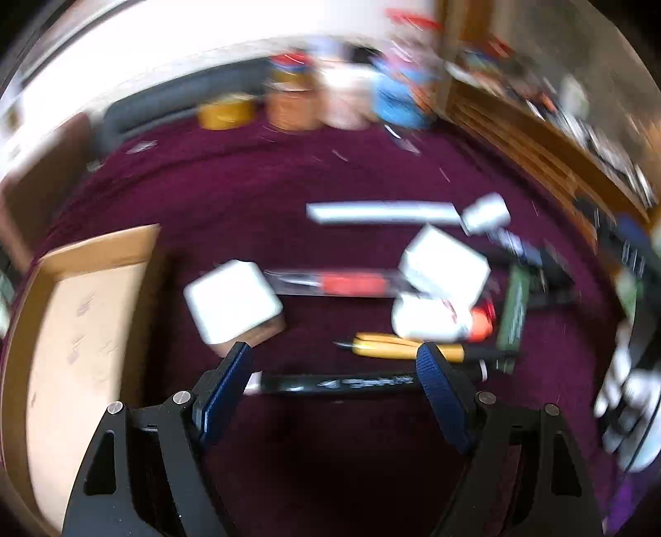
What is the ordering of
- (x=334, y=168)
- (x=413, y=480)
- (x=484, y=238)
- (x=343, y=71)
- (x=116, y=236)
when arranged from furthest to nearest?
(x=343, y=71) → (x=334, y=168) → (x=484, y=238) → (x=116, y=236) → (x=413, y=480)

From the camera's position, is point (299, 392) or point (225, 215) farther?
point (225, 215)

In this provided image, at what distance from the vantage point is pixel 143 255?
0.16 meters

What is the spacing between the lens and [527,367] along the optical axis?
0.468ft

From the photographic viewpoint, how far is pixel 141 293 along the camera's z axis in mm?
144

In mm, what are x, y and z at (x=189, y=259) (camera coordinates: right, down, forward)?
(-123, -17, 195)

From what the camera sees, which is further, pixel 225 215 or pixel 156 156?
pixel 156 156

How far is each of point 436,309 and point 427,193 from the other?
0.17 metres

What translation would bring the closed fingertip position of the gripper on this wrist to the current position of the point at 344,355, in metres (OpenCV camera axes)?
(0.008, 0.013, 0.022)

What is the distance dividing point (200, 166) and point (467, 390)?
375 mm

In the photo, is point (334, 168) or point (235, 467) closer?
point (235, 467)

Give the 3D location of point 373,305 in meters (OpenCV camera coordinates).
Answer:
(0.029, 0.019, 0.175)

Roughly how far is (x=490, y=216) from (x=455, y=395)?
22.1cm

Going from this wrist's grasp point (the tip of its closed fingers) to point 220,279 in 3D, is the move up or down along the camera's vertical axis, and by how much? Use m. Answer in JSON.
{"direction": "up", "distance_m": 0.034}

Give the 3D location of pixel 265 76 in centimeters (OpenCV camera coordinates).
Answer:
(-34.1, -104.3, 96.0)

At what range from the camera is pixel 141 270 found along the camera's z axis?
14.7cm

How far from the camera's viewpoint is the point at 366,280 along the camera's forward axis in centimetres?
17.3

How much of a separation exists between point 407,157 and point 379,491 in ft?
1.22

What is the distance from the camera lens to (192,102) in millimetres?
927

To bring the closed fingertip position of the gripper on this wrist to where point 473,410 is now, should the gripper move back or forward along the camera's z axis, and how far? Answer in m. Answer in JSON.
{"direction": "back", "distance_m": 0.068}

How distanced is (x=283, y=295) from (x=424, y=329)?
97 millimetres

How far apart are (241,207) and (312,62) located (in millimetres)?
280

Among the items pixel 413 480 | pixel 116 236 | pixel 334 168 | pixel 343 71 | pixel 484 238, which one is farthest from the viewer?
pixel 343 71

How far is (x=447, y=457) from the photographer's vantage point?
0.365 feet

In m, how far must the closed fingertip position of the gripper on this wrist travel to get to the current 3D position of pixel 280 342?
0.04

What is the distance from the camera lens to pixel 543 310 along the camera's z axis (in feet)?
0.57

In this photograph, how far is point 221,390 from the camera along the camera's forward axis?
75 millimetres
